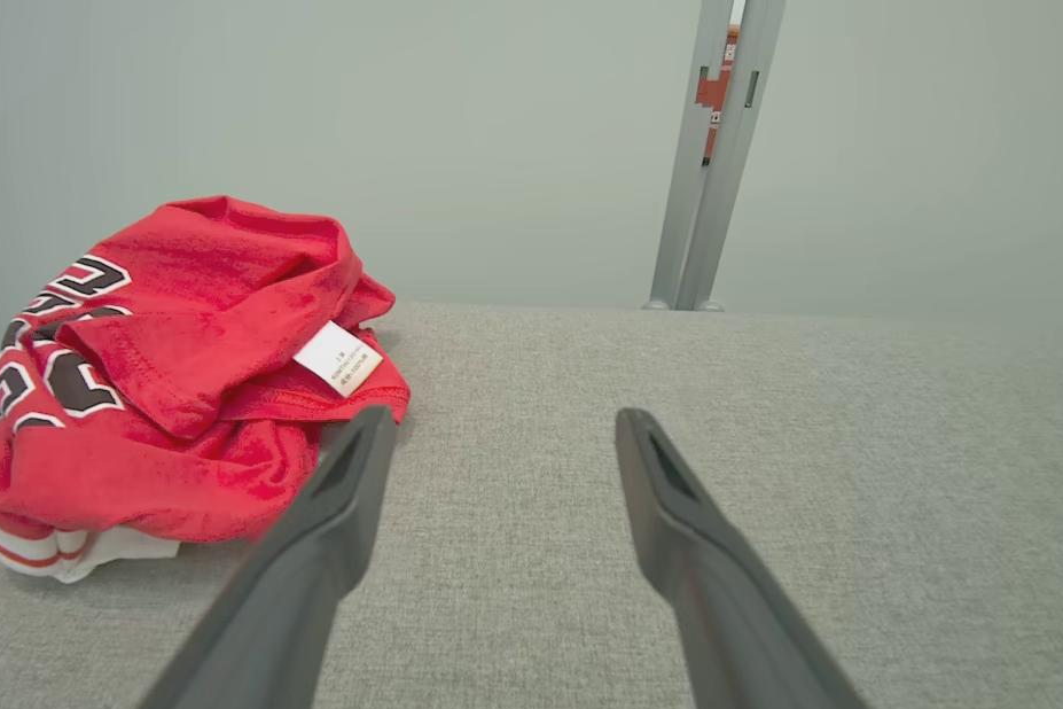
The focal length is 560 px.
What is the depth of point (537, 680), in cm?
17.0
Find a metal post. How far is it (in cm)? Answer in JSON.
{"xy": [721, 163], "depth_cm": 61.4}
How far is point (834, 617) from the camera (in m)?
0.187
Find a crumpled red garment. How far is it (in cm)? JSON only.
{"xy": [178, 378], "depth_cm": 23.4}
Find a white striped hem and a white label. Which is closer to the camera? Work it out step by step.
White striped hem: pixel (52, 548), depth: about 18.5 cm
White label: pixel (338, 358), depth: about 25.5 cm
Compare the depths: 18.5 < 25.5
Closer to the camera: white striped hem
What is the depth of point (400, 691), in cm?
16.8
